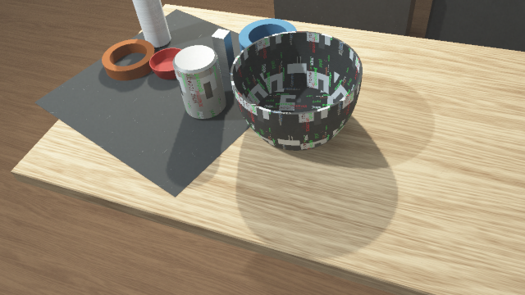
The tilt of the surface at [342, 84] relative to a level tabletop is 71°.
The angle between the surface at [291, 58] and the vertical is 11°.
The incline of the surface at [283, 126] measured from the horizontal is 85°.
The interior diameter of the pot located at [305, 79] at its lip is 7.8 in.
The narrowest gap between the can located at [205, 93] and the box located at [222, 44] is 2.0 in.
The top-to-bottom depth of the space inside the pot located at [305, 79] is 4.0 in.
